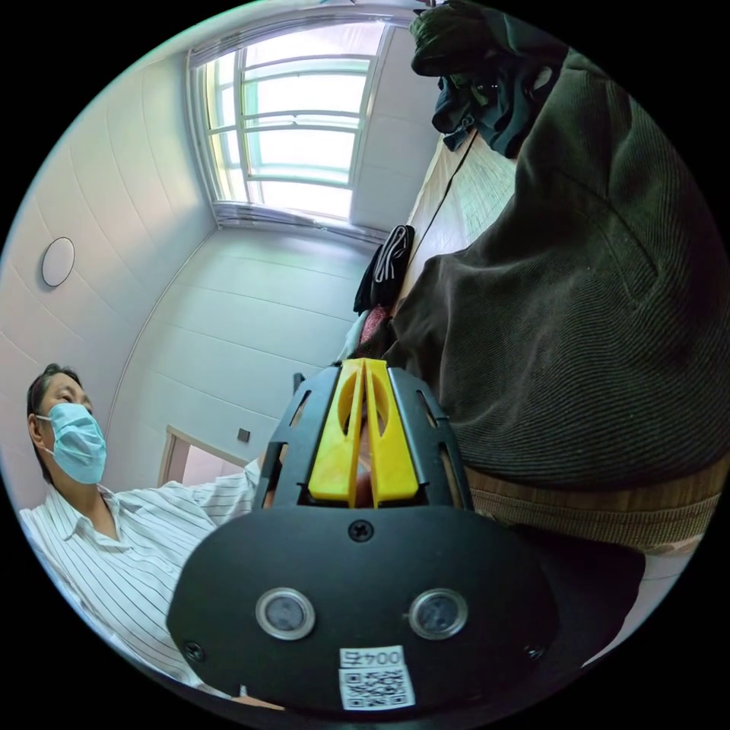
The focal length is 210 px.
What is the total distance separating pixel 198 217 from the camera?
1.845m

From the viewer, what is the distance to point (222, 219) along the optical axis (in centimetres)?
218.0

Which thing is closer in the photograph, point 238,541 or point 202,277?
point 238,541

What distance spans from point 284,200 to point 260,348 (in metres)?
2.000

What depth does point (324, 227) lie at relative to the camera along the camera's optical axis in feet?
7.391

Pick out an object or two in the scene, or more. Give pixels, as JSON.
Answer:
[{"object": "pants", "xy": [578, 304]}, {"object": "window", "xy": [304, 122]}, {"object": "striped shirt", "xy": [114, 547]}]

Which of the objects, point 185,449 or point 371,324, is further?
point 185,449

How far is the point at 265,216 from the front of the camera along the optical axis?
213.5 cm

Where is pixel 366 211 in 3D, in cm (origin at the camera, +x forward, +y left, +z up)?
(202.6, -3.6, 182.5)

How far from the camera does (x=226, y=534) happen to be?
0.130 feet

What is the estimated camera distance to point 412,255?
0.793 metres

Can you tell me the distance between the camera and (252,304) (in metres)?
2.003

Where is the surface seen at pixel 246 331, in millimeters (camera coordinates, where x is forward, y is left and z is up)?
(1901, 1164, 405)

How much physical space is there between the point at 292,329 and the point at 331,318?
0.404 metres

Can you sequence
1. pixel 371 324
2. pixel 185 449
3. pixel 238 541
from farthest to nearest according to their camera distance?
pixel 185 449 > pixel 371 324 > pixel 238 541

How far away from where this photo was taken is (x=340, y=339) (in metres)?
2.018

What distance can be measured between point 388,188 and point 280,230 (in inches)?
60.14

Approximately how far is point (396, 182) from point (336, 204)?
2.753 ft
